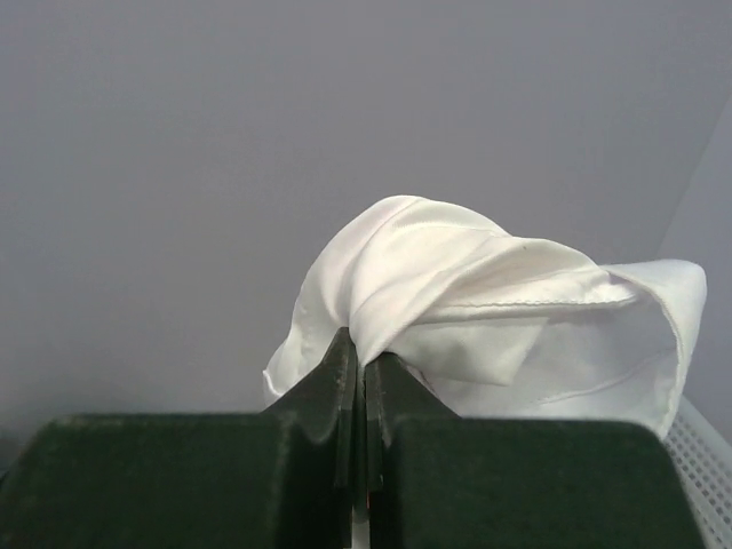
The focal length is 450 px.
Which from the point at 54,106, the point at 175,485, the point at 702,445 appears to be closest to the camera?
the point at 175,485

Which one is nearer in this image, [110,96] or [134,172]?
[110,96]

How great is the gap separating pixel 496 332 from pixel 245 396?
0.604 metres

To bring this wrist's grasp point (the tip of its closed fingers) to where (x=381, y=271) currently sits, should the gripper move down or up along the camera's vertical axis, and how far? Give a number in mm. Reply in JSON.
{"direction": "up", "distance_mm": 21}

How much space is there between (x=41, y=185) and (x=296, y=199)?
258 mm

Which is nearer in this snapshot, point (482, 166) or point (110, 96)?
point (110, 96)

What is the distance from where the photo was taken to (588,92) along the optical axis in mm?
481

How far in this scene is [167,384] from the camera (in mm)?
639

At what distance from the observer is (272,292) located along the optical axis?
571 millimetres

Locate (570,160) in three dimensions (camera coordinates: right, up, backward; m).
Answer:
(0.240, 0.140, -0.527)

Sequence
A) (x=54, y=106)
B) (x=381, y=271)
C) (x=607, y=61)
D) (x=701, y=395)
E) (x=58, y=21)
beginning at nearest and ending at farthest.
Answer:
1. (x=381, y=271)
2. (x=58, y=21)
3. (x=54, y=106)
4. (x=607, y=61)
5. (x=701, y=395)

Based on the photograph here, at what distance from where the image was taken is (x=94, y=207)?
1.551ft

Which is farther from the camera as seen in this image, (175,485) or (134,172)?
(134,172)

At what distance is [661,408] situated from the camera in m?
0.138

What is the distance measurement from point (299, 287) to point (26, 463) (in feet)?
1.782

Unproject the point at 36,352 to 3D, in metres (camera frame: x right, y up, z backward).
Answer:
(-0.426, -0.095, -0.573)

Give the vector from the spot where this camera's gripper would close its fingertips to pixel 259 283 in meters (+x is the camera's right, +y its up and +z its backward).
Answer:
(-0.132, 0.015, -0.410)

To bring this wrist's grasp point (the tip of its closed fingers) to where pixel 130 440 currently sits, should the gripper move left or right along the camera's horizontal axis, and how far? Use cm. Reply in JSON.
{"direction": "left", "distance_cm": 1.6}

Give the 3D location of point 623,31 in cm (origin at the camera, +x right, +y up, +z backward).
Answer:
(26.1, 25.1, -44.9)

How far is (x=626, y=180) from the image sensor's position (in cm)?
55.4

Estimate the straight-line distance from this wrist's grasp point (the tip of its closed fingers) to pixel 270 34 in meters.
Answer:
0.364

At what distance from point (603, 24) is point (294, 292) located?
0.445m

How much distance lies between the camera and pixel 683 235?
589mm

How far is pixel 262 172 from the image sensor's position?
47.9cm

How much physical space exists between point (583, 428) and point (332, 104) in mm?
461

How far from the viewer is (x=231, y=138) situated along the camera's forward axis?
0.455 meters

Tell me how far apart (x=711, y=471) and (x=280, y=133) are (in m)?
0.629
